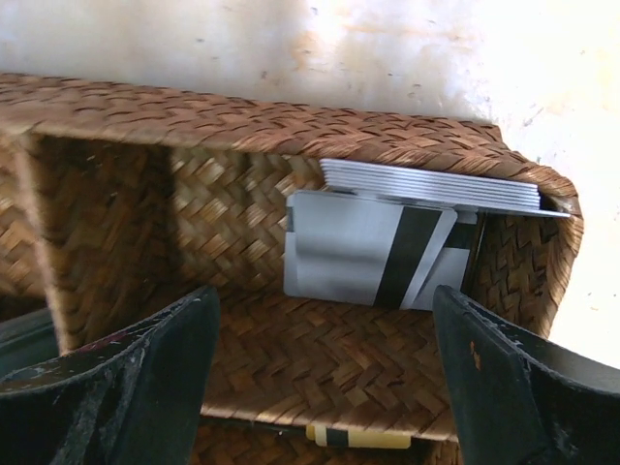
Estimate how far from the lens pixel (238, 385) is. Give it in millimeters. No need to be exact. ~155 millimeters.
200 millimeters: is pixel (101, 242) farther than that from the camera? No.
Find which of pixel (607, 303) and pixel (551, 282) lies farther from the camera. Pixel (607, 303).
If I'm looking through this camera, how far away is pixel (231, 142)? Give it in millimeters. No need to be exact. ~109 millimeters.
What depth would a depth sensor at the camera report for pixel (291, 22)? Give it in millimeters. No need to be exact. ~165 millimeters.
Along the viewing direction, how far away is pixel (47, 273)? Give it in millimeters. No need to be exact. ~131 millimeters.
